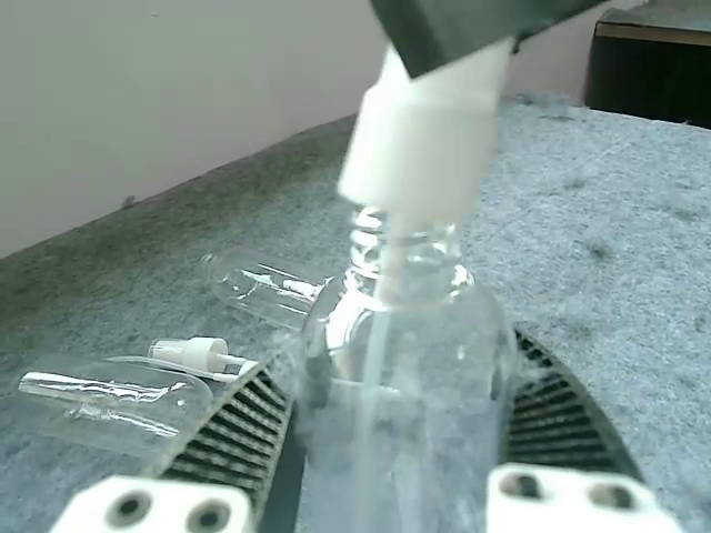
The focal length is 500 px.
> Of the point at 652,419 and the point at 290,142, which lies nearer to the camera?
The point at 652,419
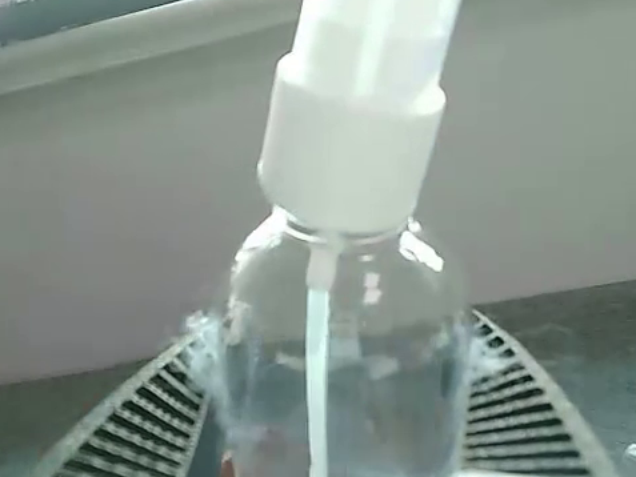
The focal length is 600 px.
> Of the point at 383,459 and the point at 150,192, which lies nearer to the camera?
The point at 383,459
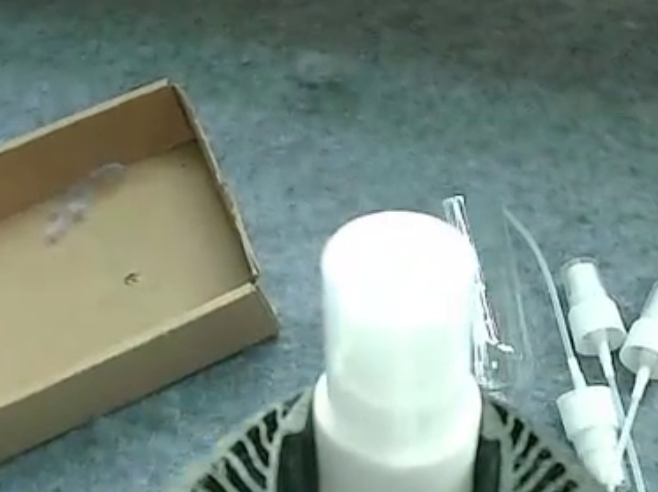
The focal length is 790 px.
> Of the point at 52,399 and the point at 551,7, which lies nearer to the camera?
The point at 52,399
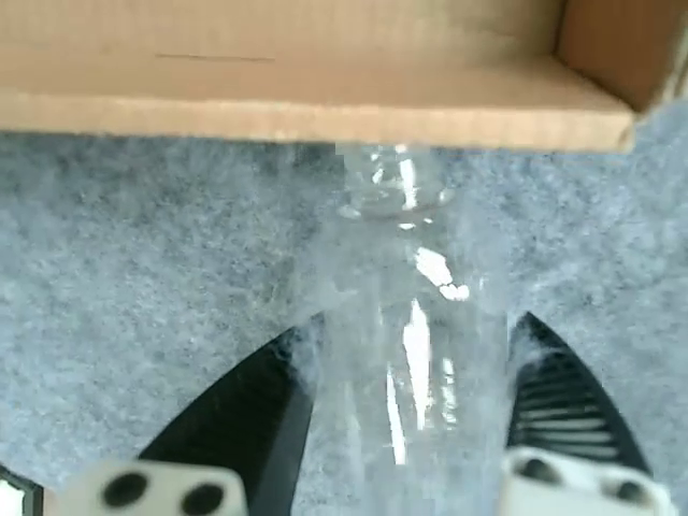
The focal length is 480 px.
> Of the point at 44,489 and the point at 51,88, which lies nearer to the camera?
The point at 51,88
